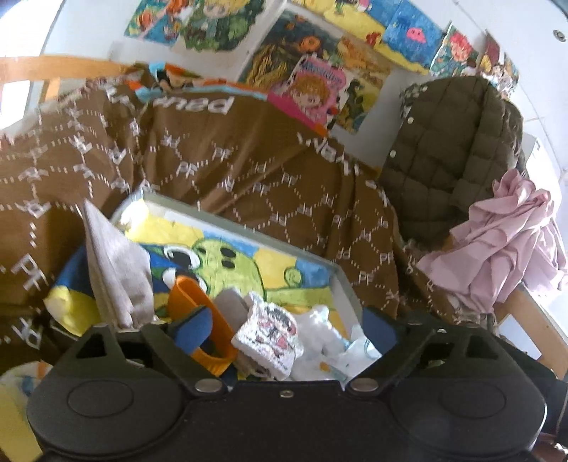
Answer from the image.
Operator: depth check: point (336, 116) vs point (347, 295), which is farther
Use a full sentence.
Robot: Between point (336, 116) and point (347, 295), the greater distance from the camera belongs to point (336, 116).
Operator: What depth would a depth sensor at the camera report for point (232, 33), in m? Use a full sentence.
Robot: From where the picture was taken, point (232, 33) is about 0.748 meters away.
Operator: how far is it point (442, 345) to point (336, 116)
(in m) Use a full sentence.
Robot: The direct distance between point (442, 345) and point (336, 116) works out to 1.042 meters.
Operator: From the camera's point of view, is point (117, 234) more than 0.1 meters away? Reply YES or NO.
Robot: YES.
